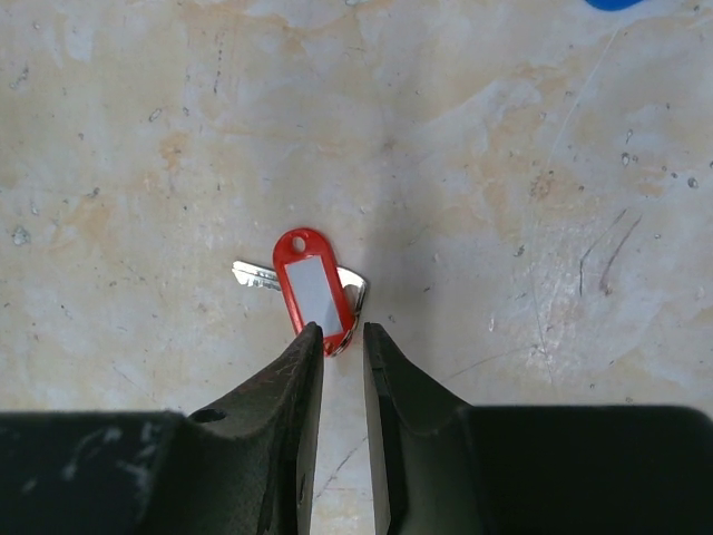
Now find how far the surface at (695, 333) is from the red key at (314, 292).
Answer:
approximately 129 mm
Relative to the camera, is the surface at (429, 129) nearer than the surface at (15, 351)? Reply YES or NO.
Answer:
YES
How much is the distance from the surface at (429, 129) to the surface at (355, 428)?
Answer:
approximately 115 mm
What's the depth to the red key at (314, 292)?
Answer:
approximately 163 mm
